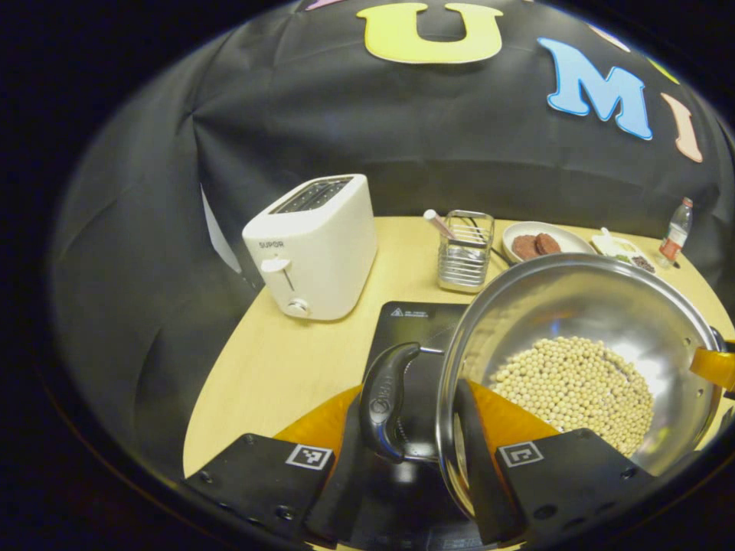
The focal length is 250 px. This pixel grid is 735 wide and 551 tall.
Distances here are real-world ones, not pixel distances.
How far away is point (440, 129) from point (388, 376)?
50.1cm

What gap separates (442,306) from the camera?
0.896 feet

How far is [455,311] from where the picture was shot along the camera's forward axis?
0.26 m

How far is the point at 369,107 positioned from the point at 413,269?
1.297ft

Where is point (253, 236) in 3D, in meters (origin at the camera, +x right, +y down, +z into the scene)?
(-0.138, -0.052, 0.267)

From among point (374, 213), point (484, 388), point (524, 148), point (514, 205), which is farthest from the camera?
point (374, 213)

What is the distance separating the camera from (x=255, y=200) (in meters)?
0.62

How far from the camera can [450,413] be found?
0.10m

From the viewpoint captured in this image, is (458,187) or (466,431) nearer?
(466,431)

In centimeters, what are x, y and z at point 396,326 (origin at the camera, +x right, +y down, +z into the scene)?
(3.2, 6.5, 26.6)

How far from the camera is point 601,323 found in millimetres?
150

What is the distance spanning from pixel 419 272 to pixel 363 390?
0.31 m

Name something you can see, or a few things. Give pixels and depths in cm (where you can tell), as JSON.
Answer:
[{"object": "black induction cooktop", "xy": [411, 325], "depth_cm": 26.3}, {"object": "wire basket", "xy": [466, 251]}, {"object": "white toaster", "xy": [311, 245], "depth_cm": 26.9}, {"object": "steel pot", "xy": [587, 306], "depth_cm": 15.7}]

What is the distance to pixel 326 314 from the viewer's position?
33.5 centimetres

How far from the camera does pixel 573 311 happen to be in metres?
0.17

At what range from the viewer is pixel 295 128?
1.508ft

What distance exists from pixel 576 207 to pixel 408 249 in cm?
42.1

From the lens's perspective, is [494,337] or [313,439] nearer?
[313,439]
